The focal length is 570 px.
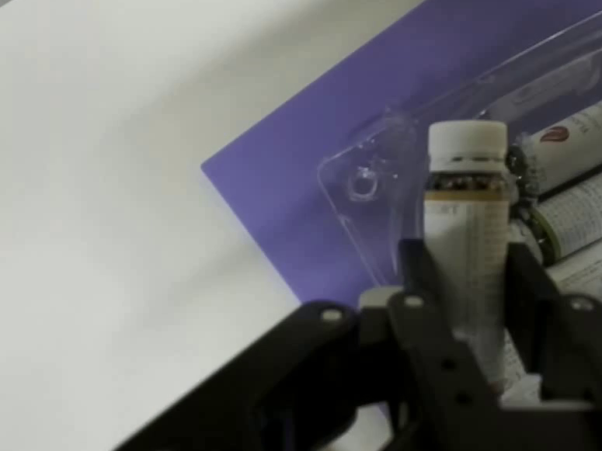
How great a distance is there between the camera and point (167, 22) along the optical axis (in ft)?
0.896

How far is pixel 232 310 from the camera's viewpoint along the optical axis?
0.252 metres

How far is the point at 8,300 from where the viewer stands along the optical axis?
0.859 feet

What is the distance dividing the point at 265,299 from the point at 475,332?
0.387ft

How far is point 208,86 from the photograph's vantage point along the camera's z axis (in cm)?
26.7

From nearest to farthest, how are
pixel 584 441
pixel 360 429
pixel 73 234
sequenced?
pixel 584 441 < pixel 360 429 < pixel 73 234

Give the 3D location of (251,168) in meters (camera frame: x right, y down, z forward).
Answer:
(-0.022, -0.026, 0.260)

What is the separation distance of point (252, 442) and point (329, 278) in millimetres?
162

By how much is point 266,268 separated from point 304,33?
111mm

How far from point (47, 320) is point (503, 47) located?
23.6cm

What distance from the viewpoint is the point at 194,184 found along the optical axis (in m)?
0.262

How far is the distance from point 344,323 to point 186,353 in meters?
0.150

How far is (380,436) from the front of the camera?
0.240 m

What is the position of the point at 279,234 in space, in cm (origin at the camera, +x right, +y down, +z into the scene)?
(-0.9, 0.4, 25.4)

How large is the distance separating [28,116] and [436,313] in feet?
0.741

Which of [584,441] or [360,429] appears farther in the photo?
[360,429]

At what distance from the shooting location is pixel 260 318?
251 mm

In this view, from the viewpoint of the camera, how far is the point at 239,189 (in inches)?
10.20

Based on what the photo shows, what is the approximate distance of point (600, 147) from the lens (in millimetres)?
222

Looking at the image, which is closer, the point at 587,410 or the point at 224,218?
the point at 587,410

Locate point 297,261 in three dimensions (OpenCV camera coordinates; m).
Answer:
(-0.001, 0.016, 0.252)

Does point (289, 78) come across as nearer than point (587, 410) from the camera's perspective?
No

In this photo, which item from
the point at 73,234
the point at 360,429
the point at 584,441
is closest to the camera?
the point at 584,441
